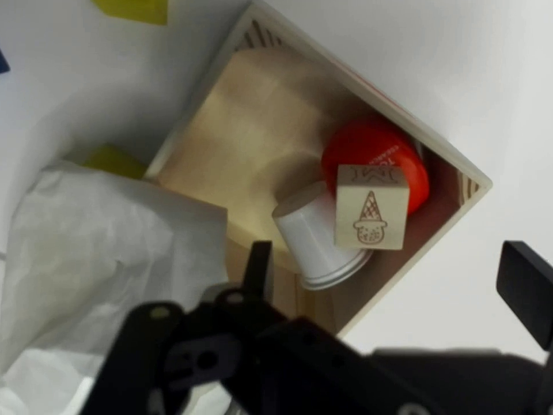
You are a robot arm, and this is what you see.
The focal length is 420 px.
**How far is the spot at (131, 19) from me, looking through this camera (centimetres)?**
20.5 centimetres

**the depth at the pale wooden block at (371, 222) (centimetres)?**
17.8 centimetres

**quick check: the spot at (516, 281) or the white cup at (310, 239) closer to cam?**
the spot at (516, 281)

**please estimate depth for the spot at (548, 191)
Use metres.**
0.247 metres

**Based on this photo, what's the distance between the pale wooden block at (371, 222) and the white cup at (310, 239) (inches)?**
1.6 inches

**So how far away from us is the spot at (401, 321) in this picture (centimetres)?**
29.8 centimetres

